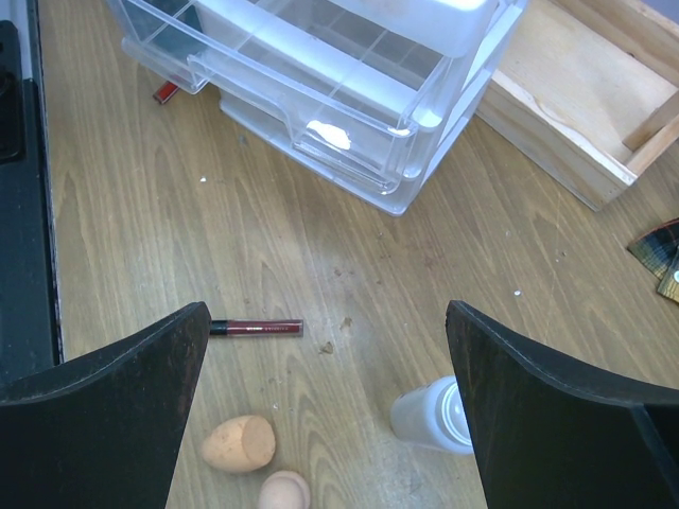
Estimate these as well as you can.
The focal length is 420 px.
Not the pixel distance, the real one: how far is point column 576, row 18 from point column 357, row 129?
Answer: 486 mm
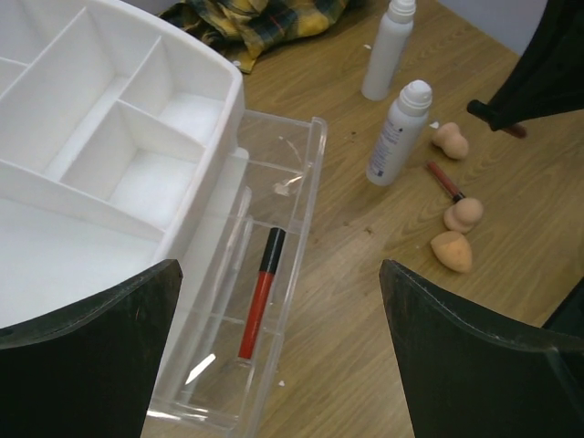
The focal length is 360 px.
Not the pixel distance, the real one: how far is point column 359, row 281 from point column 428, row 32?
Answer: 521 mm
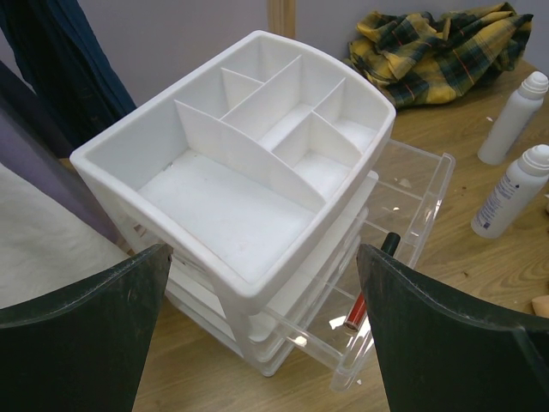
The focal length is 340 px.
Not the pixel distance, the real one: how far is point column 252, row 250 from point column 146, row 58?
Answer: 512 mm
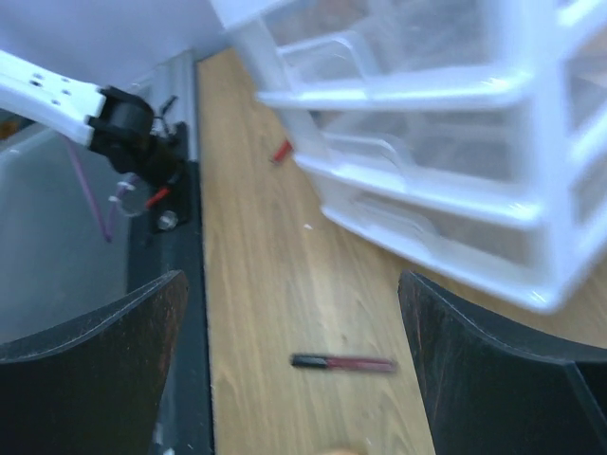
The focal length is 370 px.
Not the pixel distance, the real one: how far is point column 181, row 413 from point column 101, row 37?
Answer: 652 mm
